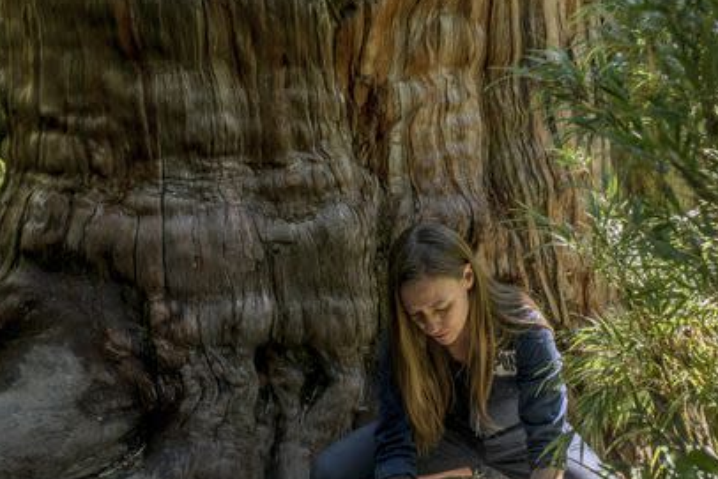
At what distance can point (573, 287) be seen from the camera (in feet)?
12.6

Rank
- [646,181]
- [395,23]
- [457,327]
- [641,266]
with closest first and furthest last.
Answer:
[646,181], [641,266], [457,327], [395,23]

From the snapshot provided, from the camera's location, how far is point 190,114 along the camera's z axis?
345cm

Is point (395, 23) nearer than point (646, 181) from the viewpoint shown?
No

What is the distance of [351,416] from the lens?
353 cm

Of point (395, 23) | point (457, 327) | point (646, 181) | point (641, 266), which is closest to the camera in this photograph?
point (646, 181)

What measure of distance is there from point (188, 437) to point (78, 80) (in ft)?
3.99

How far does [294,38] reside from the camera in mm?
3419

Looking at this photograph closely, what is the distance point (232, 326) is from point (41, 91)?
1040 mm

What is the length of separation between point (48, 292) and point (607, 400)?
193 centimetres

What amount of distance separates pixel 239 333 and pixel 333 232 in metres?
0.44

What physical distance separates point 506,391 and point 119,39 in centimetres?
167

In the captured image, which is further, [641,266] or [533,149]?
[533,149]

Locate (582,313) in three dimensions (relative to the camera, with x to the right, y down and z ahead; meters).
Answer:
(0.84, 0.28, 3.89)

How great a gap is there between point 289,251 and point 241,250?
0.15 m

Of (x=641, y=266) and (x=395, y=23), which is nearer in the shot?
(x=641, y=266)

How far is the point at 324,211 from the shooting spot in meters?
3.49

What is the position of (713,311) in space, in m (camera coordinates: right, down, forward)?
(0.81, 0.17, 2.35)

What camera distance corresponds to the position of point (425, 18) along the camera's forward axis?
3587 mm

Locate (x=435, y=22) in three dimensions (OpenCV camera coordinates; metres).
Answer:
(0.27, -0.75, 3.61)

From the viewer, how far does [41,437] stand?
328cm

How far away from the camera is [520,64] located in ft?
12.2

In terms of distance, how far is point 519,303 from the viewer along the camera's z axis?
310 cm
